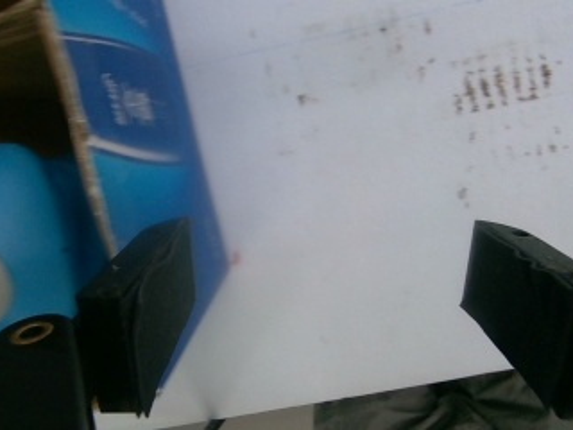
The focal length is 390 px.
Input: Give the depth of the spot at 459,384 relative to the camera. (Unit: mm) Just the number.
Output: 499
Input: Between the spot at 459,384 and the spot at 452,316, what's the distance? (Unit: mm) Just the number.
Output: 236
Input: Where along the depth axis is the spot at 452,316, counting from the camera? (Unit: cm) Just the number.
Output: 32.5
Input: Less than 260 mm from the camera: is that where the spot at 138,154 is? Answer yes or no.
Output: yes
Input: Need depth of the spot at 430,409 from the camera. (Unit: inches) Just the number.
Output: 19.7
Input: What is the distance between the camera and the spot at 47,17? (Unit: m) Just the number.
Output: 0.129
